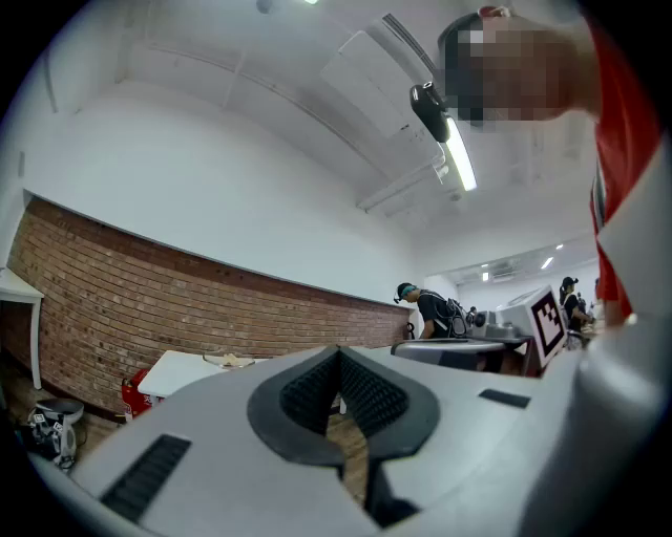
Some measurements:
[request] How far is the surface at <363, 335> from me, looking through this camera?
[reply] About 209 centimeters
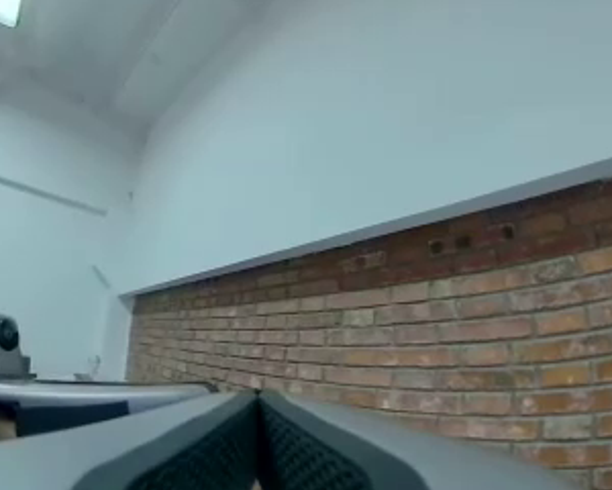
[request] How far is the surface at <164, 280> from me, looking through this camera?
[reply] About 161 centimeters
